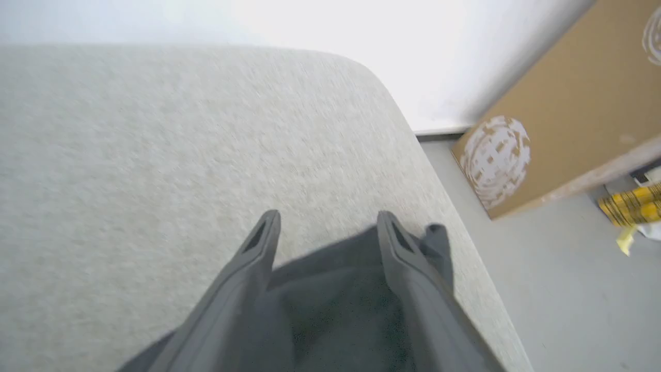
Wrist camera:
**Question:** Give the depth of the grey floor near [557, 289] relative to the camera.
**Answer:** 598 mm.

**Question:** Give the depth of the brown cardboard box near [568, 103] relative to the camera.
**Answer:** 476 mm.

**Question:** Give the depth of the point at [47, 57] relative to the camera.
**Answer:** 207 mm.

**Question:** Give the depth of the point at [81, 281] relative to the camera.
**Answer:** 125 mm.

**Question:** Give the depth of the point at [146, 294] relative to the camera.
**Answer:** 130 mm.

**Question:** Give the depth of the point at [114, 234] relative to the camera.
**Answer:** 141 mm.

